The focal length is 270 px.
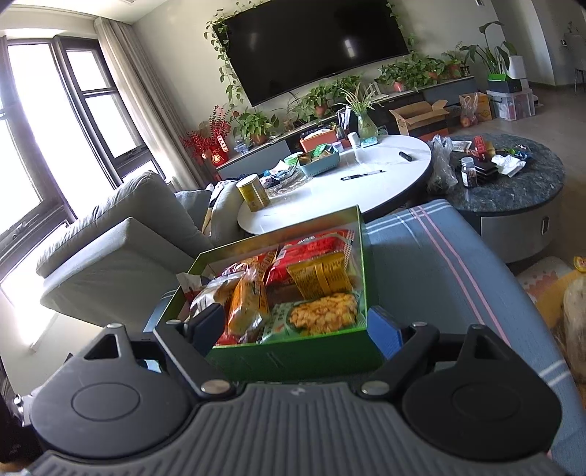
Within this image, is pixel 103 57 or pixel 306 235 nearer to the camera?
pixel 306 235

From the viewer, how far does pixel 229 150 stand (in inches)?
92.53

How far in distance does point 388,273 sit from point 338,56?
241.8 cm

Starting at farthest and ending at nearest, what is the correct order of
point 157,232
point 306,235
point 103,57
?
point 103,57 > point 157,232 > point 306,235

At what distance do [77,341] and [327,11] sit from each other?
295.9cm

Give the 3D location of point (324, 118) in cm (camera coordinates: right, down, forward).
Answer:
(24.7, -108.3, 217.4)

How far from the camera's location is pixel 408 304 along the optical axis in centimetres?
27.4

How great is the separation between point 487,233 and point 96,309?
1171 millimetres

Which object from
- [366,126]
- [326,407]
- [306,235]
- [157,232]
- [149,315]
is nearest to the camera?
[326,407]

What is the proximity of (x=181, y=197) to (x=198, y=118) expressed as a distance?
183.0cm

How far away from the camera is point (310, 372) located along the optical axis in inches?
9.50

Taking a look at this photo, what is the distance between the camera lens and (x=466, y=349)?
66mm

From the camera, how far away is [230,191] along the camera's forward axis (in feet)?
3.400

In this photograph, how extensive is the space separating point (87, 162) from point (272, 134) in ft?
5.176

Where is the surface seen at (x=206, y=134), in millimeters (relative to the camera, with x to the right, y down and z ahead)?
(-829, -1008, 2288)

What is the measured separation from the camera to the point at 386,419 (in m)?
0.045

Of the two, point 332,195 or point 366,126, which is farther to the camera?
point 366,126

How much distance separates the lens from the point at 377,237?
0.394 metres

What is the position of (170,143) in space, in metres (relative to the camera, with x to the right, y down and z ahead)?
(-1.084, -0.867, 2.082)

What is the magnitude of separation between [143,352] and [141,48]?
9.772 ft

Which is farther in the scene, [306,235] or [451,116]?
[451,116]

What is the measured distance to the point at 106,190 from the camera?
61.39 inches

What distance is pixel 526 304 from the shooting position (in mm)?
194
